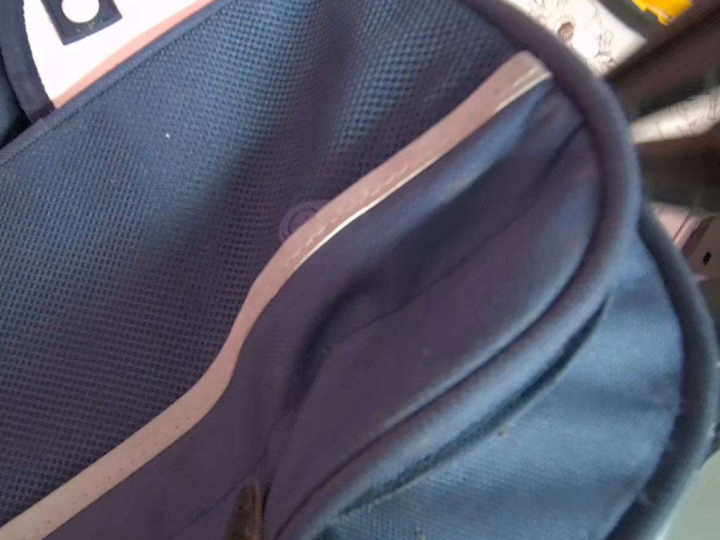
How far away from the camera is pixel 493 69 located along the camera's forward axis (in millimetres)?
90

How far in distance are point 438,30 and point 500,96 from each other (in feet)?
0.080

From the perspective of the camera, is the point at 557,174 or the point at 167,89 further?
the point at 167,89

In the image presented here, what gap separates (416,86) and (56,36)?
0.127 metres

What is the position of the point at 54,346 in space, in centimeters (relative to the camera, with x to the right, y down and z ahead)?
(-9.1, 2.1, 10.4)

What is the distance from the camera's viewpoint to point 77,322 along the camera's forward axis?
4.15 inches

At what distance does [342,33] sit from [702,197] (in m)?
0.106

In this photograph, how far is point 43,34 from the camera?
0.124 m

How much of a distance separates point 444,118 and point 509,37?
0.070 feet

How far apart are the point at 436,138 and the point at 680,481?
0.080m

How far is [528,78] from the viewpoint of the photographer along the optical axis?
0.278ft

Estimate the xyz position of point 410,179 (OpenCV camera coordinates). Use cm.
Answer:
(0.9, -1.7, 8.7)

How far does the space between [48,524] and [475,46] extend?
160 mm

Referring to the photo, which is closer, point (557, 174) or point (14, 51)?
point (557, 174)

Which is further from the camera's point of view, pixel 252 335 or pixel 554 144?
pixel 252 335

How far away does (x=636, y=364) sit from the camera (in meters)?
0.092

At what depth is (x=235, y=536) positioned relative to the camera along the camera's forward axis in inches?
2.95

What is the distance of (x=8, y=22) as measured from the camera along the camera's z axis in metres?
0.123

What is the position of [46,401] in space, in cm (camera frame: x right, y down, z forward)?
(-9.3, 3.7, 10.3)

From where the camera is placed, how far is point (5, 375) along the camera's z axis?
0.101m

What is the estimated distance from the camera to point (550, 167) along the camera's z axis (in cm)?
8.0
